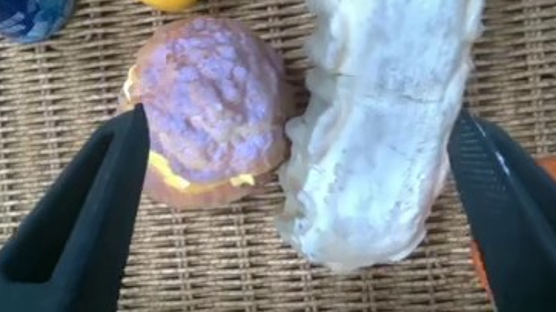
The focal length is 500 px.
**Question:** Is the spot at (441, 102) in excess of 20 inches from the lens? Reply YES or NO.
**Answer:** NO

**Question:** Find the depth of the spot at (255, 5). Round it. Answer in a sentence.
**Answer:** From the lens, the spot at (255, 5) is about 24 centimeters away.

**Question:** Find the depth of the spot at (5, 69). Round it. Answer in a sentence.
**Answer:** From the lens, the spot at (5, 69) is about 24 centimeters away.

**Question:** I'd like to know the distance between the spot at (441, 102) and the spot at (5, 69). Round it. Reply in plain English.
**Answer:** Straight-line distance, the spot at (441, 102) to the spot at (5, 69): 21 centimeters.

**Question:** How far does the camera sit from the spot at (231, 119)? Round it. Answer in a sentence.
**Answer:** In this image, the depth of the spot at (231, 119) is roughly 18 centimeters.

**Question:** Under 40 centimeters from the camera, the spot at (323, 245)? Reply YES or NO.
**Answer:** YES

